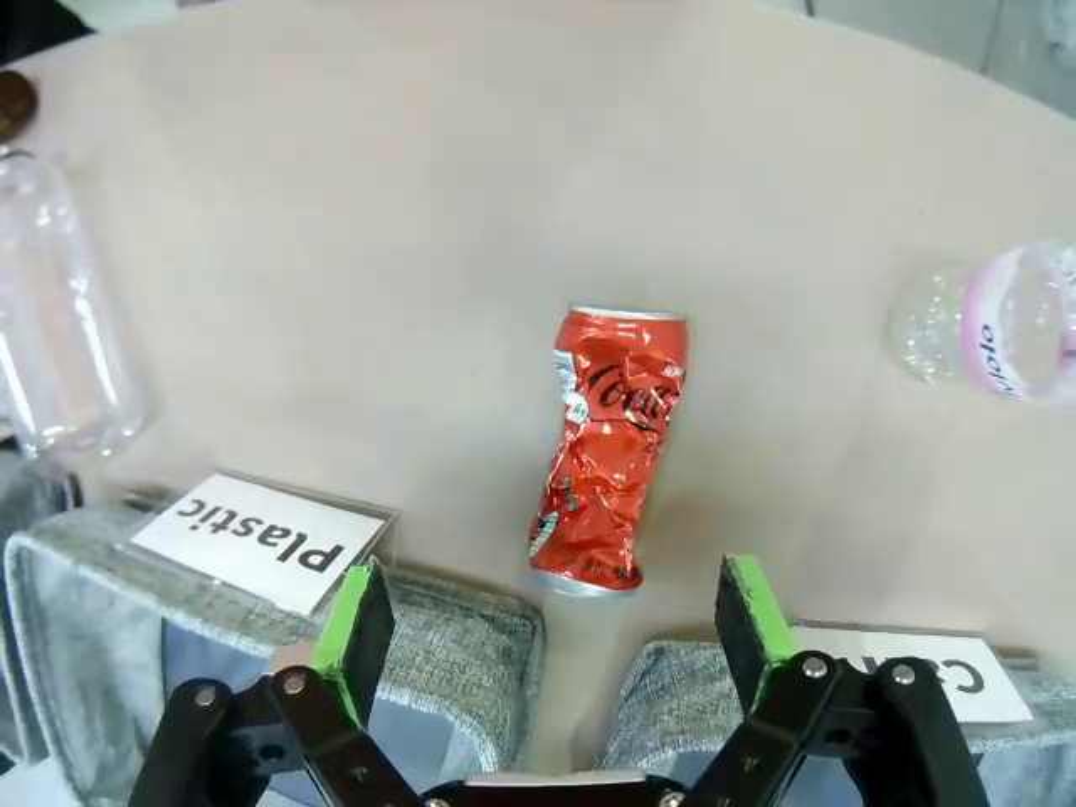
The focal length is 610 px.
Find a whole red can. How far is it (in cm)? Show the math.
Location: (609, 451)
Edges: (588, 589), (626, 312)
Apparent span = √((626 - 588)² + (589 - 312)²) = 280 px
True span ≈ 11.3 cm
Distance from the camera = focal length · true span / apparent span = 610 · 11.3 / 280 = 24.6 cm
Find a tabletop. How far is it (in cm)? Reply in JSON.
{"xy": [337, 254], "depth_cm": 29.8}
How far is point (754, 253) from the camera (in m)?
0.27
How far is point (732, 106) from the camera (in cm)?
26.2
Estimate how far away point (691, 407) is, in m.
0.28
